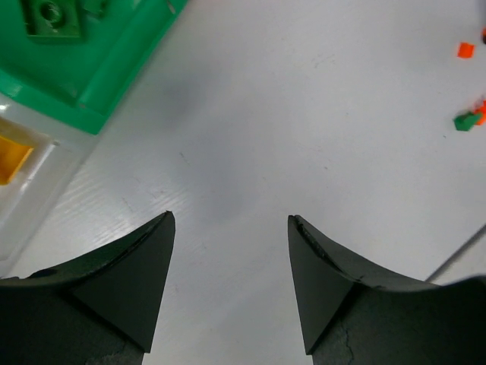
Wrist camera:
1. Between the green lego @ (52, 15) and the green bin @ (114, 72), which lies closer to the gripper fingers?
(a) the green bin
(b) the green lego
(a) the green bin
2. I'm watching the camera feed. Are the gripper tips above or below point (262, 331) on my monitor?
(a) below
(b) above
(b) above
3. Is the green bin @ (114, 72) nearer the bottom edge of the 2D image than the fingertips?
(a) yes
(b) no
(b) no
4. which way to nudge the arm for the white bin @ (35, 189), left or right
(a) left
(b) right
(a) left
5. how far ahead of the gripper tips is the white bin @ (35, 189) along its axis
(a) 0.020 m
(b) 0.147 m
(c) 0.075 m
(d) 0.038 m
(d) 0.038 m
